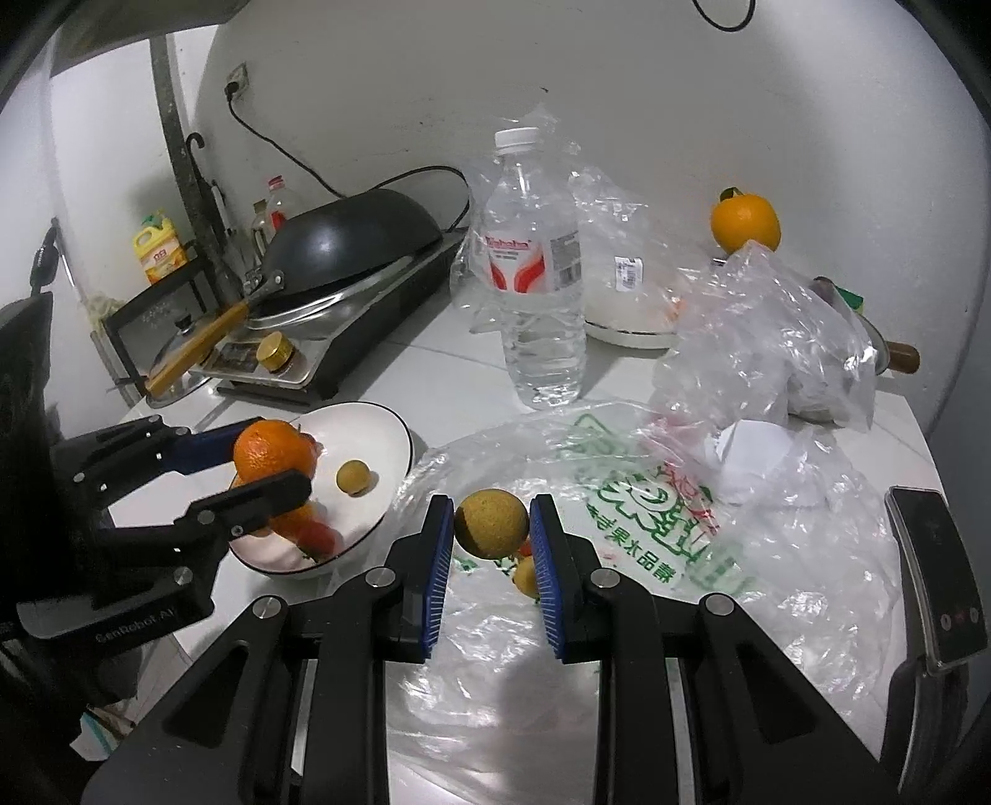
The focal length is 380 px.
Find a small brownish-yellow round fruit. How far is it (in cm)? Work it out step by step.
Position in the image: (490, 518)
Edges: (491, 488), (491, 558)
Apparent span = 558 - 488 = 70 px
True span ~ 2.3 cm
Distance from the camera = focal length * true span / apparent span = 380 * 2.3 / 70 = 12.5 cm
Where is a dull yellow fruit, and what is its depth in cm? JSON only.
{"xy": [524, 577], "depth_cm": 19.4}
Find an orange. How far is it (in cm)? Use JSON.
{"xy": [741, 216], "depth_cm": 34.8}
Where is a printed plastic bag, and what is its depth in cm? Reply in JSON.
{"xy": [493, 719], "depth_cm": 14.8}
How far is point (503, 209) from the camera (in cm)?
23.9
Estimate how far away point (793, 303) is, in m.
0.164
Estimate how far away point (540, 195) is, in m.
0.230
